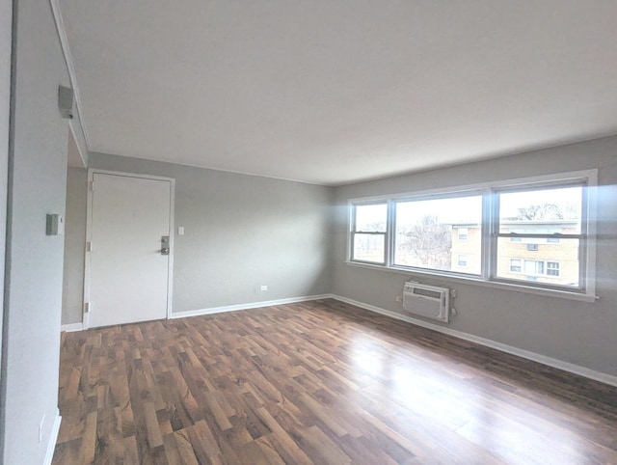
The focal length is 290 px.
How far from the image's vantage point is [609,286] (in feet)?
8.91

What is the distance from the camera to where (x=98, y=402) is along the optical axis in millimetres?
2188

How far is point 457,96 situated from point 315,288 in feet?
14.4

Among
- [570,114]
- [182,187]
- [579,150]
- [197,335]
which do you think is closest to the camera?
[570,114]

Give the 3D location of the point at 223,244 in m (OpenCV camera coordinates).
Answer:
(-1.39, 0.20, 4.72)

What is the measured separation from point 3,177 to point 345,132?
8.16 ft

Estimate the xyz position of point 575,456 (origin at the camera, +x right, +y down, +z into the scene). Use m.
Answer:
(1.64, 1.38, 1.78)

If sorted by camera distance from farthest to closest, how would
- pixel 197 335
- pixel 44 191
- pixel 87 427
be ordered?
pixel 197 335, pixel 87 427, pixel 44 191

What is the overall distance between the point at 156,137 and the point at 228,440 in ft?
9.62

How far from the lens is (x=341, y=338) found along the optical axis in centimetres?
368

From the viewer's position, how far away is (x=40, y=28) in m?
1.18

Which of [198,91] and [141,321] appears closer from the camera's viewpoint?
[198,91]

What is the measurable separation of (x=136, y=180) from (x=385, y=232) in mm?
3897

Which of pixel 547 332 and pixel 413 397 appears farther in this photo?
pixel 547 332

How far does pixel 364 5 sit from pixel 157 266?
4.07 meters

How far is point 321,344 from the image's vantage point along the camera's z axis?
3436mm

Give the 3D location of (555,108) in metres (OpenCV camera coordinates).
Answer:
(1.88, -0.94, 2.20)

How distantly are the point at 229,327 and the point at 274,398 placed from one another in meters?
1.85

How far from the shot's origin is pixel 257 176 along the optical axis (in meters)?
5.05

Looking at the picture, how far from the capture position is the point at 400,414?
2145mm

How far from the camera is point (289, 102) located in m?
2.23

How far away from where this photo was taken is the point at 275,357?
3070mm

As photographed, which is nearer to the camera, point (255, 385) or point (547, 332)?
point (255, 385)
